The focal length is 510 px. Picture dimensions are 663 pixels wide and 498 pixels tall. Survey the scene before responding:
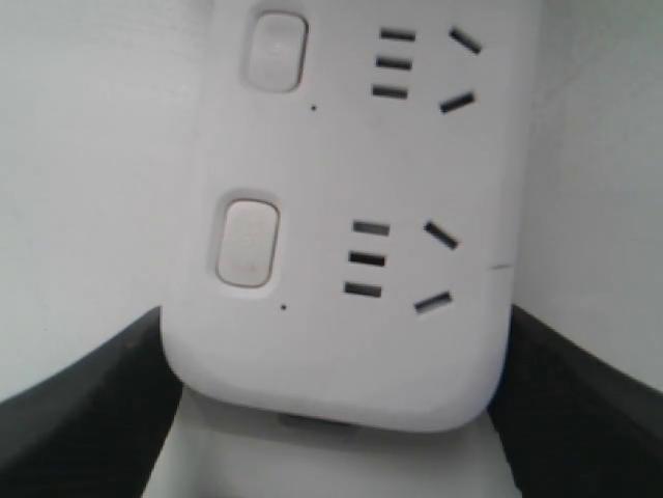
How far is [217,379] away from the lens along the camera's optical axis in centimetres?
9.7

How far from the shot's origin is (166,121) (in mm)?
137

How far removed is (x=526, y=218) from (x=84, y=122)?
119 mm

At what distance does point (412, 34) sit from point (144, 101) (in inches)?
2.92

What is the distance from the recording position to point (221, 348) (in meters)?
0.097

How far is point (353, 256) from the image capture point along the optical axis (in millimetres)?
98

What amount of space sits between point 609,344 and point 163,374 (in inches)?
4.12

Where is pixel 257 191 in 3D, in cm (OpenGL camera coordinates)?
(-1.4, 0.7, -10.1)

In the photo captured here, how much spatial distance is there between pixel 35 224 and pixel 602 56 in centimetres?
15.5

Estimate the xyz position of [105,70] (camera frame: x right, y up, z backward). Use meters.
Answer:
(-0.061, 0.042, -0.139)

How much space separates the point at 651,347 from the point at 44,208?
15.7cm

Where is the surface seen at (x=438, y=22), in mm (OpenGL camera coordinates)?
(23, 42, -106)

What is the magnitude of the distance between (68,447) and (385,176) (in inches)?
2.74

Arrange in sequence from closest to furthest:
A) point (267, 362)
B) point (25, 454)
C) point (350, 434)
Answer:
point (25, 454)
point (267, 362)
point (350, 434)

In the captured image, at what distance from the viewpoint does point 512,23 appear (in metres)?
0.106

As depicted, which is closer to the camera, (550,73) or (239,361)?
(239,361)

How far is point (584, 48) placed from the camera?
0.136 metres

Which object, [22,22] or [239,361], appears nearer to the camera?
[239,361]

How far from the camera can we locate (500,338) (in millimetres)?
96

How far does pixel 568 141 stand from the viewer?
0.437 feet

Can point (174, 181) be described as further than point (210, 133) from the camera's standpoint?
Yes

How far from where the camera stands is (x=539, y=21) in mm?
108

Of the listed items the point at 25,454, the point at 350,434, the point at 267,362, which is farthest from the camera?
the point at 350,434
